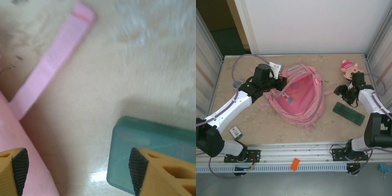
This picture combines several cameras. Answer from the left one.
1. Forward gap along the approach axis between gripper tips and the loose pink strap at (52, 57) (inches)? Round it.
5 in.
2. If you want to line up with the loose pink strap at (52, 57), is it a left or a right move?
Left.
